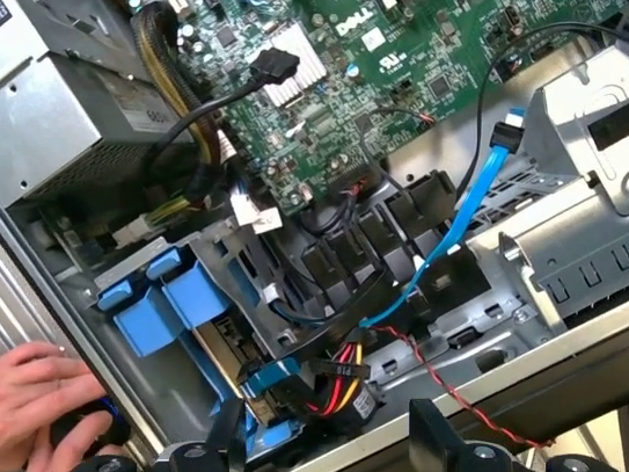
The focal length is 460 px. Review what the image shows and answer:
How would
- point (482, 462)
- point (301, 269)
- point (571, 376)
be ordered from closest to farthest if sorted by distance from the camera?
point (482, 462) < point (571, 376) < point (301, 269)

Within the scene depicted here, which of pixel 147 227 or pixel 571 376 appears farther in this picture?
pixel 147 227

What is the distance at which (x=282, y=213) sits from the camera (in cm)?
36.0

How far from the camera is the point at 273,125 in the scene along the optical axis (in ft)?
1.125

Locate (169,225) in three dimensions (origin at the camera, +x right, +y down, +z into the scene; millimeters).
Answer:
(-98, -7, 305)

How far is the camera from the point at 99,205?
26.9 cm

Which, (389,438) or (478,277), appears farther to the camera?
(478,277)

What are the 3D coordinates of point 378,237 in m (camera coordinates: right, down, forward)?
(0.038, 0.001, 0.277)

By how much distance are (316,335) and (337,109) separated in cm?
19.8

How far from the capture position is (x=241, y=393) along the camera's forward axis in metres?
0.238

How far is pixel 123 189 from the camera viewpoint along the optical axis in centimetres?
30.4

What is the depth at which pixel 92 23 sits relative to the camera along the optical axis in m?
0.268

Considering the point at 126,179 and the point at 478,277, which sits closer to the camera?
the point at 478,277

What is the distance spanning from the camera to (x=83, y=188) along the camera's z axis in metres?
0.259

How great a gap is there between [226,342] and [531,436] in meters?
0.150

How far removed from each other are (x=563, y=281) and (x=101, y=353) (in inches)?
10.14

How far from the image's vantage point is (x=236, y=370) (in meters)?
0.235

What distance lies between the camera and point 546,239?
26.6cm

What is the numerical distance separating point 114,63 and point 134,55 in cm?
5.4

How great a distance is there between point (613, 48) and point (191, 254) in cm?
24.5

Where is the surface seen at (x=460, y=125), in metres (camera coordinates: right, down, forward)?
(0.110, -0.083, 0.349)

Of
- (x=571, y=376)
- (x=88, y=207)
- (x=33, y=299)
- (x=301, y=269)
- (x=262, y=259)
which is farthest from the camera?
(x=33, y=299)
